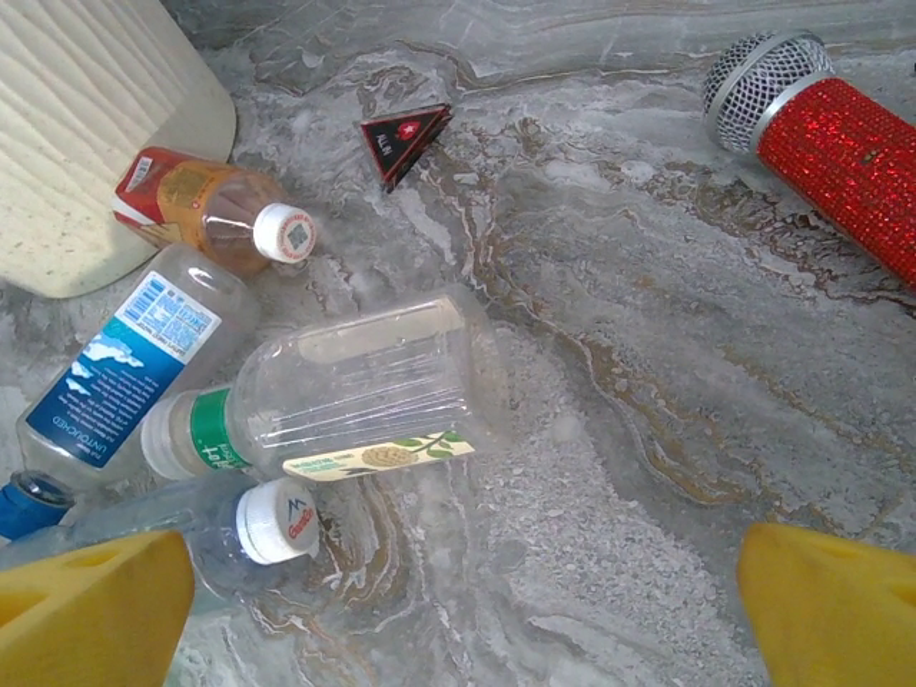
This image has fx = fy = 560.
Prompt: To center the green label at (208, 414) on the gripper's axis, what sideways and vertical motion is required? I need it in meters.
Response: Left by 0.108 meters, then down by 0.057 meters.

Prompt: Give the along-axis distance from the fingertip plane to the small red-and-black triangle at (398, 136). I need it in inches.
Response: 11.5 inches.

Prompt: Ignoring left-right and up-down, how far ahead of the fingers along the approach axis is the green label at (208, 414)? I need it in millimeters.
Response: 134 millimeters.

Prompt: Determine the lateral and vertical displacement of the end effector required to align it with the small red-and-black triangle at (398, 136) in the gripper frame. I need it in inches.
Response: Left by 1.5 inches, then up by 1.6 inches.

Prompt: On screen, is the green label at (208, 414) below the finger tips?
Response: No.

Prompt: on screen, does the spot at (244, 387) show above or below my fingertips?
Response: Above.

